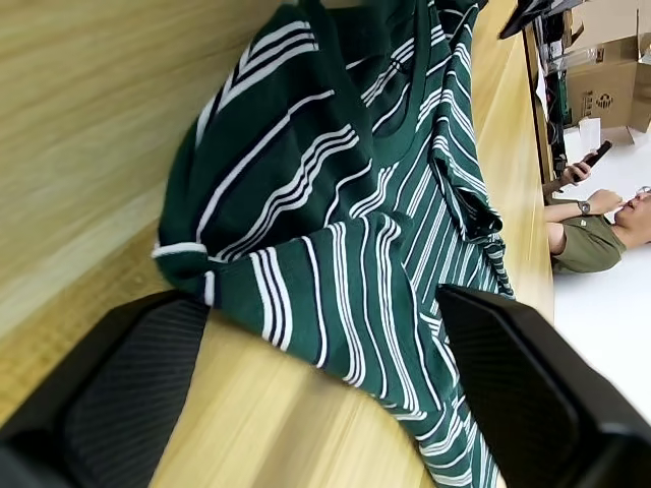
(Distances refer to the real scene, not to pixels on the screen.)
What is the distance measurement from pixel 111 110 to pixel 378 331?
13.5cm

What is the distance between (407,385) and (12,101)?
7.33 inches

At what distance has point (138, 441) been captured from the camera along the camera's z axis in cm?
6.3

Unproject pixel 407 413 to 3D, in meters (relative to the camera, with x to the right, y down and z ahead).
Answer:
(0.046, 0.084, 0.173)

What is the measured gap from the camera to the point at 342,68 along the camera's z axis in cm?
13.3

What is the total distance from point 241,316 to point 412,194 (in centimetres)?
14.8

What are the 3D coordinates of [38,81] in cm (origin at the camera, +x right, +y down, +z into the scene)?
(-6.4, -4.1, 6.7)

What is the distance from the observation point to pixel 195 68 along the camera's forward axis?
0.097 m

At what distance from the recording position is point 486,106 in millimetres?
384

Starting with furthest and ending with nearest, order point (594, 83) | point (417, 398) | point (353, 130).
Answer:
point (594, 83) → point (417, 398) → point (353, 130)

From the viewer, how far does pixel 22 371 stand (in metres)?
0.064

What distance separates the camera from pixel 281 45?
0.366 ft

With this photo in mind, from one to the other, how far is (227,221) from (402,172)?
131mm

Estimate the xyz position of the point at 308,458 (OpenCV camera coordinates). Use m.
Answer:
(-0.007, 0.079, 0.126)

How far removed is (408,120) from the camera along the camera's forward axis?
19.4 centimetres

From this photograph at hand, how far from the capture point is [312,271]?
0.123m

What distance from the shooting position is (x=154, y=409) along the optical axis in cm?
6.9

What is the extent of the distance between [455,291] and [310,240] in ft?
0.190

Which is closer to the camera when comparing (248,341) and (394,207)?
(248,341)

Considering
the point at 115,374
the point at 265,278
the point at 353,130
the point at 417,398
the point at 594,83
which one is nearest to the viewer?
the point at 115,374

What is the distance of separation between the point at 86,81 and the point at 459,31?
11.27 inches

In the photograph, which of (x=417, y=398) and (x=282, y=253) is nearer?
(x=282, y=253)

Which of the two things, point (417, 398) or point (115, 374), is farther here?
point (417, 398)
